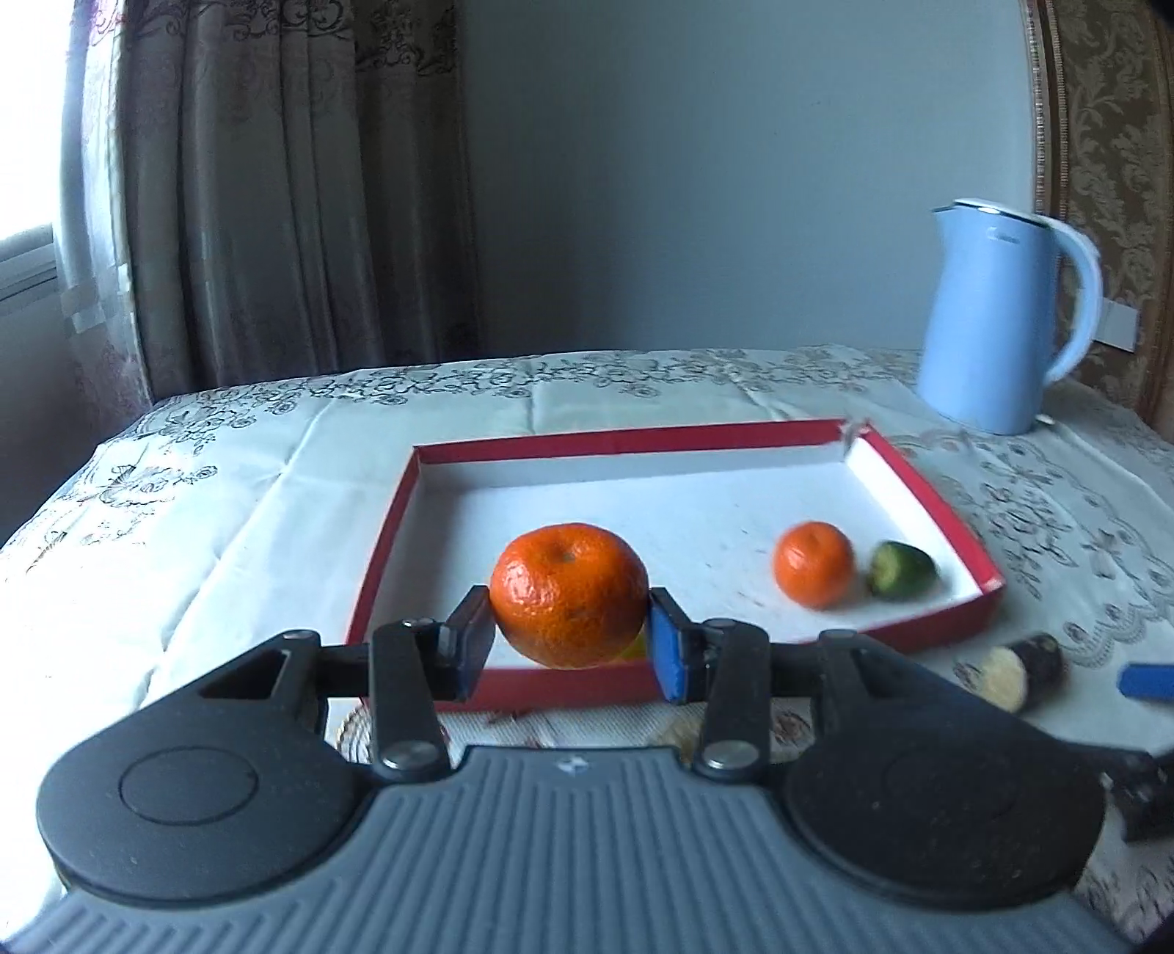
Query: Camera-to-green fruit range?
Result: 24 cm
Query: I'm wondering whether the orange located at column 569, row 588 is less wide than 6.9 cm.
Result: yes
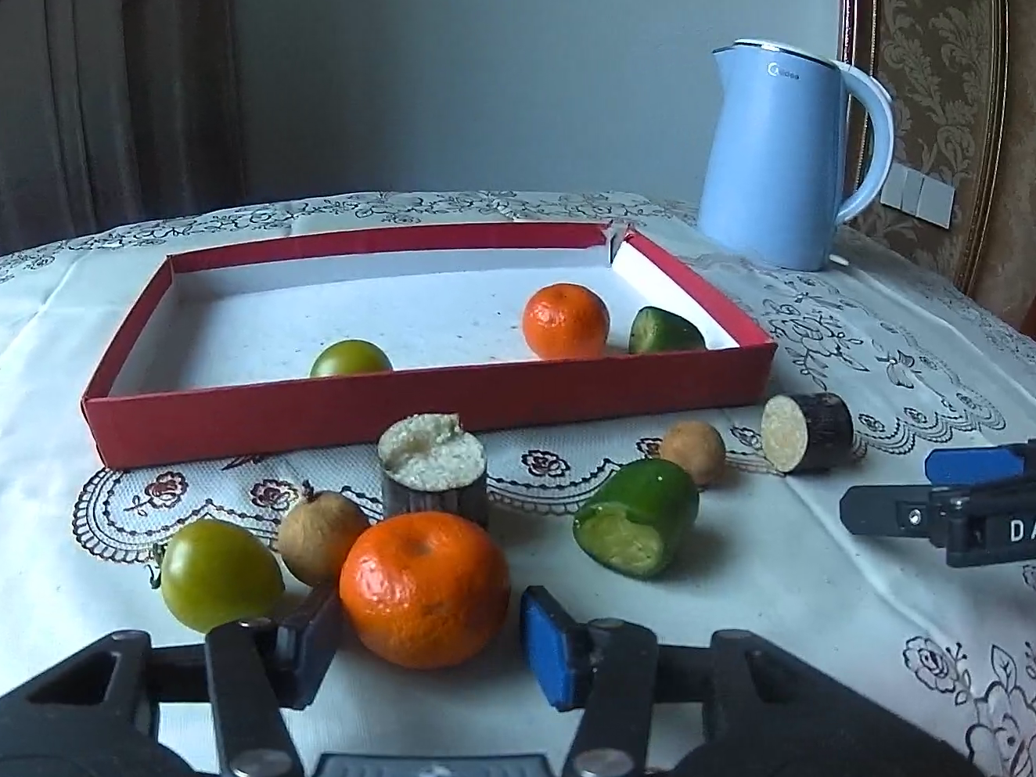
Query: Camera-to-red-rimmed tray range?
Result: 28 cm
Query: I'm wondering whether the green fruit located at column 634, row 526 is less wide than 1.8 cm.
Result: no
